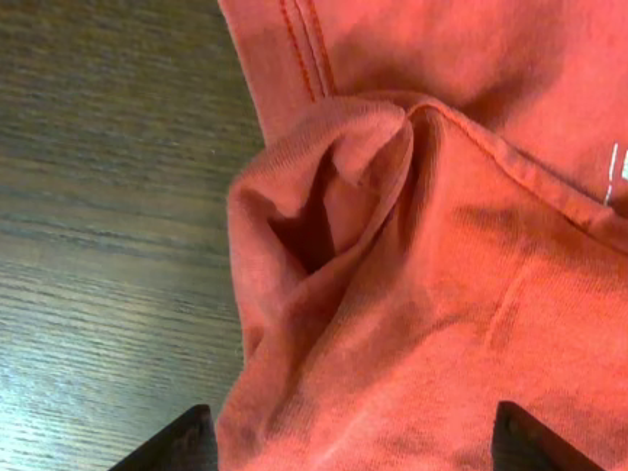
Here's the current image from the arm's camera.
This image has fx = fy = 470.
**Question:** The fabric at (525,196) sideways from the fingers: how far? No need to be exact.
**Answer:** 5 centimetres to the right

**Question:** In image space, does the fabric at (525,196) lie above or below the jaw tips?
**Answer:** above

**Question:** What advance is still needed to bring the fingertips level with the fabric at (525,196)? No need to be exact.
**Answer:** 5 centimetres

